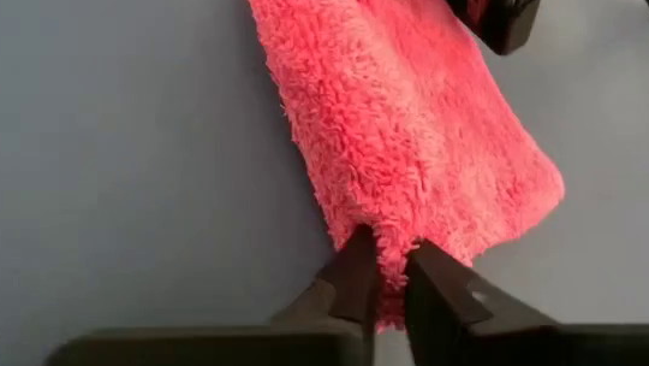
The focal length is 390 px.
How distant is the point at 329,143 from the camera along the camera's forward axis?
104 millimetres

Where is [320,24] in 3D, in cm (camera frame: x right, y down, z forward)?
(-0.1, -4.4, 10.8)

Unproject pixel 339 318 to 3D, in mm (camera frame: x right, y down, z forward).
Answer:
(2, 21, 61)

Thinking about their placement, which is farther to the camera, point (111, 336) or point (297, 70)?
point (297, 70)

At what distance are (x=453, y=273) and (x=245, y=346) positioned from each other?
1.98 inches

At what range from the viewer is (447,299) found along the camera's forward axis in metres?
0.065

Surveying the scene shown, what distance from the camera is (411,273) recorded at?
0.280ft

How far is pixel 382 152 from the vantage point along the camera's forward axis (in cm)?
10.2

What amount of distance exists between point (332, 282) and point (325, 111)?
0.162 ft

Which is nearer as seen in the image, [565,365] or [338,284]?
[565,365]

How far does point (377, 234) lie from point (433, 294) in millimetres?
27

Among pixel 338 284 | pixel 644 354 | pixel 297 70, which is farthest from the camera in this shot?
pixel 297 70

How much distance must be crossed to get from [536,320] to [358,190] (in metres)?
0.053

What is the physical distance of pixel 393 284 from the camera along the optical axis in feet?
0.299

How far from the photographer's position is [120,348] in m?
0.037

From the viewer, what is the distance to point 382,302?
9.2cm

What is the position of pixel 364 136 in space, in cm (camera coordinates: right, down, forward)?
(1.1, -1.2, 10.3)

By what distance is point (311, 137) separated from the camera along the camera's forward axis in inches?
4.26

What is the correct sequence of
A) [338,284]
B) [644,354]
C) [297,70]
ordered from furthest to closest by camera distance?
[297,70] > [338,284] > [644,354]

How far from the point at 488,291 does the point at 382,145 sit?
4.8cm

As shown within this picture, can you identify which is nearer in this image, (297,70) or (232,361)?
(232,361)

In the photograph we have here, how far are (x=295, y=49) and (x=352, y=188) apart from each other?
4.2 centimetres

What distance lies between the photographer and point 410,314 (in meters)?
0.088
